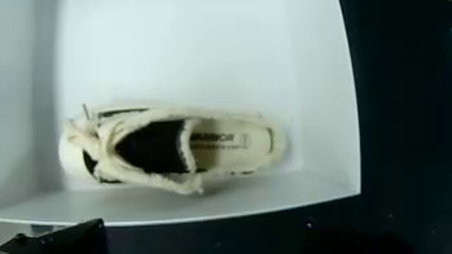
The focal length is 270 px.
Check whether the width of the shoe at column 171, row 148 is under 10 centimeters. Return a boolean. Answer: True
